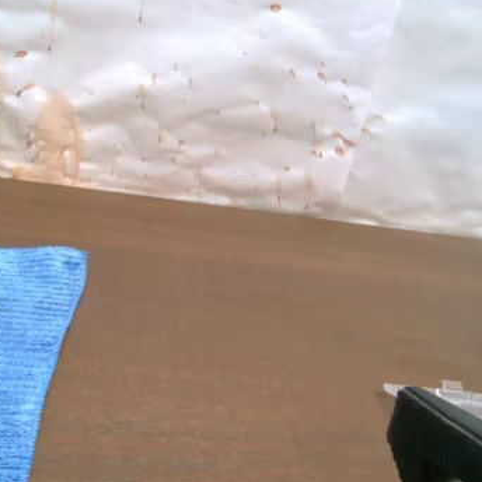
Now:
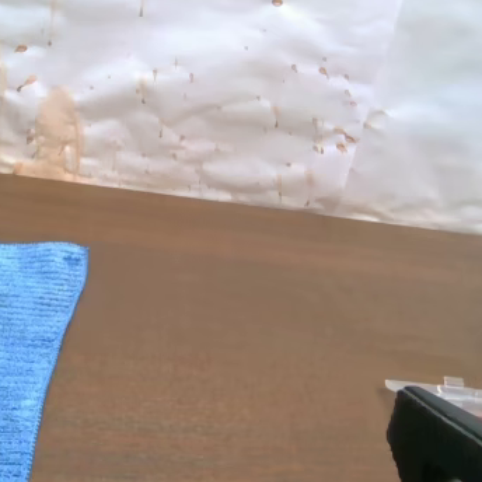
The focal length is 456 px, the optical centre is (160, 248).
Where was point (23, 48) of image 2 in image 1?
[22, 53]
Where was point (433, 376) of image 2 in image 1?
[432, 379]
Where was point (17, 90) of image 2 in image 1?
[17, 95]
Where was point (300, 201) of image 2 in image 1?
[299, 205]
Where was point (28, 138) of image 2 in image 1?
[28, 142]
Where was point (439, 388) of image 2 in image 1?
[437, 392]
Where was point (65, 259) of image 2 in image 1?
[64, 264]
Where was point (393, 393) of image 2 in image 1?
[392, 395]
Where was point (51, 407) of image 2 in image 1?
[50, 411]
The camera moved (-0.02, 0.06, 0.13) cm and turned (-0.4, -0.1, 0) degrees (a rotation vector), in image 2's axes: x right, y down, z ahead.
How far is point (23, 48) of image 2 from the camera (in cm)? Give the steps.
Match in image 1: (22, 53)
Lens distortion: small
With the camera's turn undone = (22, 53) rotated by (0.4, 0.1, 0) degrees = (22, 49)
Parallax in x = 22 - 23 = -1 px, too small to triangulate
Depth: about 54.3 cm
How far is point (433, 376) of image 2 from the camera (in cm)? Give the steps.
Match in image 1: (432, 379)
Lens distortion: small
With the camera's turn undone = (432, 379) rotated by (0.4, 0.1, 0) degrees = (433, 376)
Parallax in x = 433 - 433 = 0 px, too small to triangulate
Depth: about 37.4 cm
